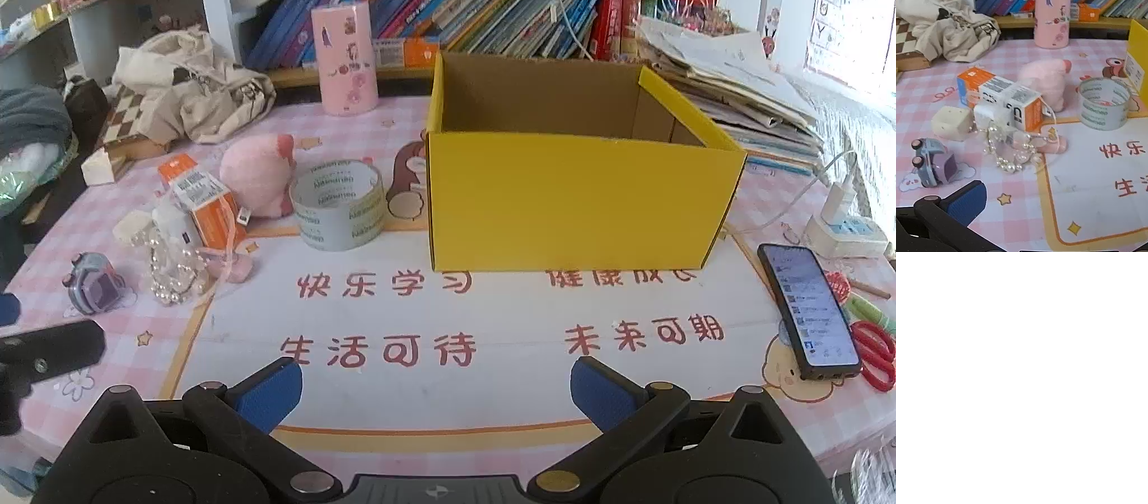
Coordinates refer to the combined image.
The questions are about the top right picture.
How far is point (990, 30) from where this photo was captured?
59.6 cm

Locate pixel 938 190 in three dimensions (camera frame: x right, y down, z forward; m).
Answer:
(-0.106, 0.078, 0.299)

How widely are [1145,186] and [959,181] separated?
0.232m

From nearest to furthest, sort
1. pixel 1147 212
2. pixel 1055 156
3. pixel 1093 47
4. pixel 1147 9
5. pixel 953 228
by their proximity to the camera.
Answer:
1. pixel 953 228
2. pixel 1147 212
3. pixel 1055 156
4. pixel 1093 47
5. pixel 1147 9

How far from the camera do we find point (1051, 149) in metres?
0.332

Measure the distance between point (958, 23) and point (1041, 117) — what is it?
34.9cm

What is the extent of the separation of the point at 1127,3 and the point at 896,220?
79.9 centimetres

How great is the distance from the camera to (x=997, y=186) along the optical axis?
303 mm

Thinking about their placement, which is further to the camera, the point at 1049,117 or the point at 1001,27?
the point at 1001,27

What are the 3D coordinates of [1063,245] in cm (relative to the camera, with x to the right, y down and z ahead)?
(3.8, 12.2, 23.8)

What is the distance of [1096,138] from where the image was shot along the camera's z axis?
0.356 metres

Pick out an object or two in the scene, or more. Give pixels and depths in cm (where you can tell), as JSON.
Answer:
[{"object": "chessboard", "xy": [898, 41], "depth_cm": 53.2}, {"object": "pink plush", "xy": [1047, 81], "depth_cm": 36.2}, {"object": "orange-white carton", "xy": [1004, 96], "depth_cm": 35.3}, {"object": "cream cube", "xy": [951, 122], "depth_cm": 35.4}, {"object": "pink cylinder", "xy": [1052, 14], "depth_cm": 54.4}, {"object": "tape roll", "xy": [1104, 103]}]

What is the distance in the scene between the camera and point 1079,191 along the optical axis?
0.948 feet

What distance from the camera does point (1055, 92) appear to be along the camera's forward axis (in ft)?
1.225

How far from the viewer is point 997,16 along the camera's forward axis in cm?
69.3

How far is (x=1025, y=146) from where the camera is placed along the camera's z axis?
316 mm

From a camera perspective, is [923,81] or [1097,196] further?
[923,81]

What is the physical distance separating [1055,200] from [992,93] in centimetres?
17.4
